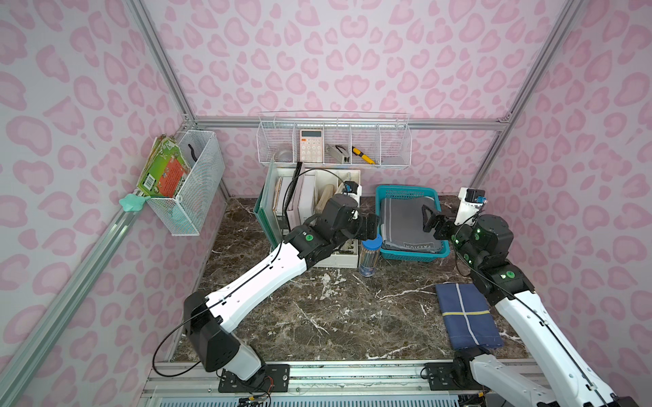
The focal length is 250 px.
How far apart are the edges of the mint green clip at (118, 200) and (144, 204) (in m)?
0.053
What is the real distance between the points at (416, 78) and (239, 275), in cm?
96.1
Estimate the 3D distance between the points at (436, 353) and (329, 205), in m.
0.616
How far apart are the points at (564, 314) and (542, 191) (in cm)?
39.1
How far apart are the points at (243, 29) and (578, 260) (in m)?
1.197
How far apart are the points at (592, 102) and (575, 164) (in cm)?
16.5
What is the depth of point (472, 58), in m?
0.825
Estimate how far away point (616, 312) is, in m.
0.635
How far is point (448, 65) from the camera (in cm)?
84.1
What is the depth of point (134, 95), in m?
0.715
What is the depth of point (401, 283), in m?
0.945
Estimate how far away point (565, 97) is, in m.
0.763
